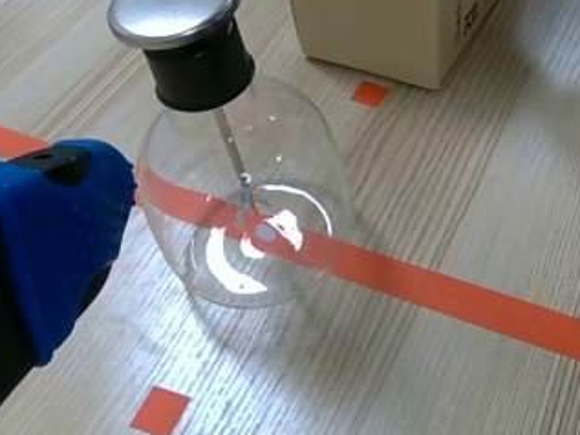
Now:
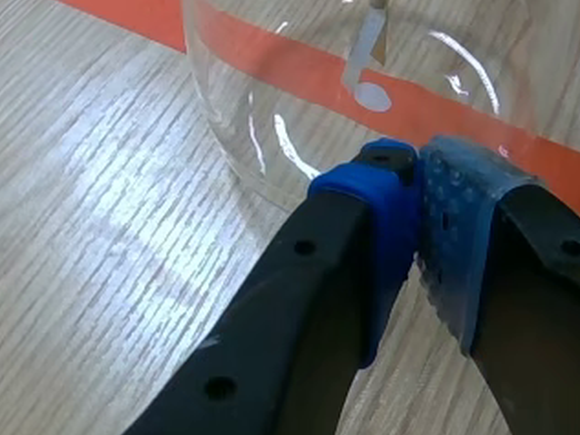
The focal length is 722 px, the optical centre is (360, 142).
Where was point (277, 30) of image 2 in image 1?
[213, 196]
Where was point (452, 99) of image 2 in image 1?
[311, 229]
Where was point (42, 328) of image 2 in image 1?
[80, 371]
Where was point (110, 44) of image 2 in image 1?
hidden
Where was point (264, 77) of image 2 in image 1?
[204, 225]
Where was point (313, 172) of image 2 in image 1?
[227, 277]
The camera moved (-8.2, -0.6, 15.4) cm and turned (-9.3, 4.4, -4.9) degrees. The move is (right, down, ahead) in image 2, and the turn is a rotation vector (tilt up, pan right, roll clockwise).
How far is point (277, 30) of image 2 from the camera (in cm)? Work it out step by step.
Same point in image 1: (213, 196)
Lens distortion: small
Without the rotation = (213, 196) rotated by (9.3, -4.4, 4.9) degrees = (155, 63)
Shift in x = 155 - 277 = -122 px
Pixels from centre = 155 - 360 = -205 px
Depth = (focal length · move right - pixels from centre · move ahead) / shift = (722 · (-8.2) - (-205) · 15.4) / (-122) = (-5920.4 - (-3157)) / (-122) = -2763.4 / (-122) = 22.7 cm
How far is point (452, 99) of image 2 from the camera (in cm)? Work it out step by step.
Same point in image 1: (311, 229)
Lens distortion: small
Without the rotation = (311, 229) rotated by (9.3, -4.4, 4.9) degrees = (253, 105)
Shift in x = 253 - 452 = -199 px
Pixels from centre = 253 - 360 = -107 px
Depth = (focal length · move right - pixels from centre · move ahead) / shift = (722 · (-8.2) - (-107) · 15.4) / (-199) = (-5920.4 - (-1647.8)) / (-199) = -4272.6 / (-199) = 21.5 cm
